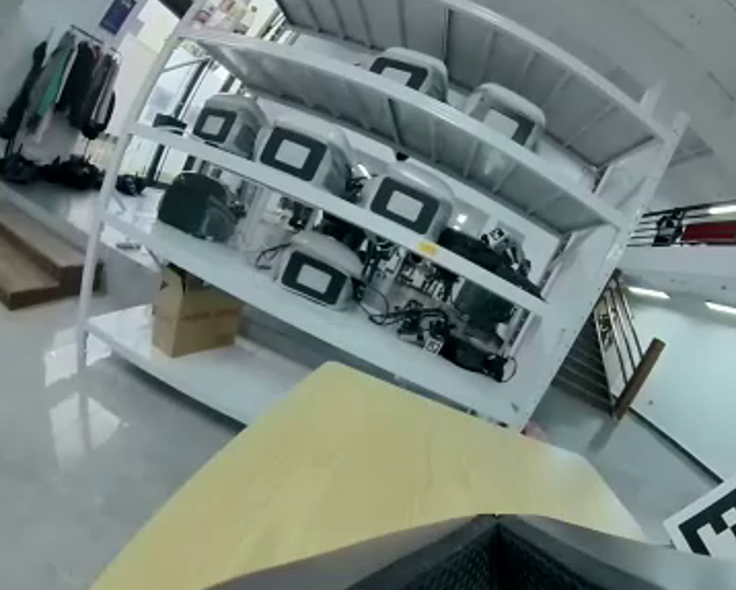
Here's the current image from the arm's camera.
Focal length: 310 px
Figure out whether the spot at (354,428) or the spot at (284,498) is nearer the camera. Reply in plain English.
For the spot at (284,498) versus the spot at (354,428), closer to the camera is the spot at (284,498).
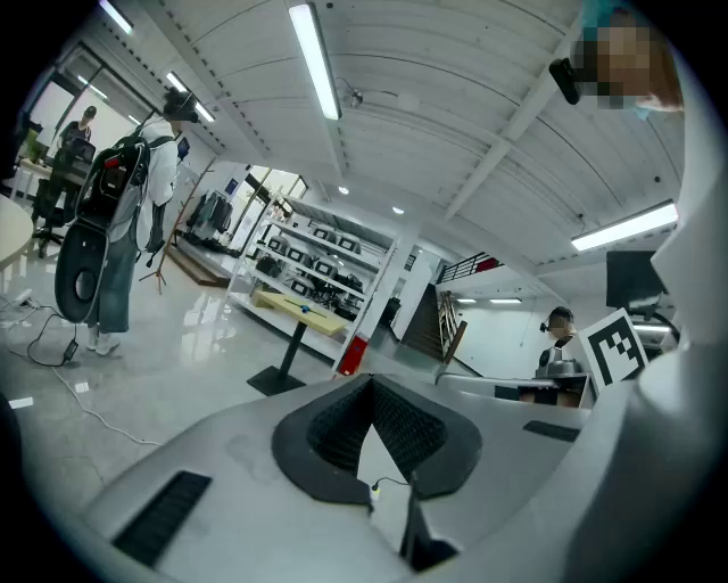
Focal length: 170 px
Figure out whether the spot at (367,301) or the spot at (421,292) is nearer the camera. Reply in plain English.
For the spot at (421,292) versus the spot at (367,301), closer to the camera is the spot at (367,301).
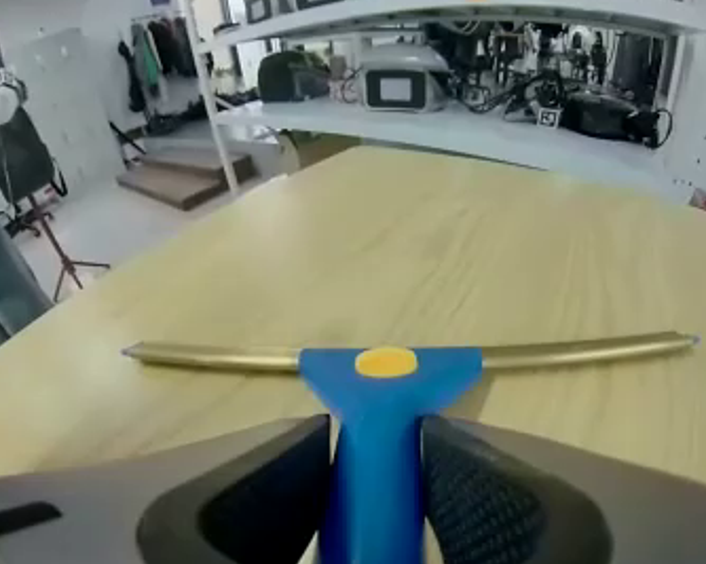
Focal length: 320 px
Figure out whether the spot at (508,315) or the spot at (218,165) is nearer the camera. Reply in plain English.
For the spot at (218,165) versus the spot at (508,315), closer to the camera is the spot at (508,315).
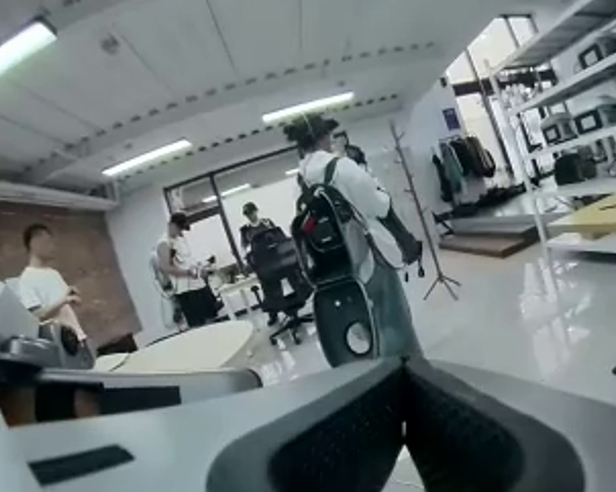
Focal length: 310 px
Figure out whether the spot at (445,303) or the spot at (517,343) is nearer the camera. Reply in plain English.
For the spot at (517,343) versus the spot at (445,303), closer to the camera is the spot at (517,343).
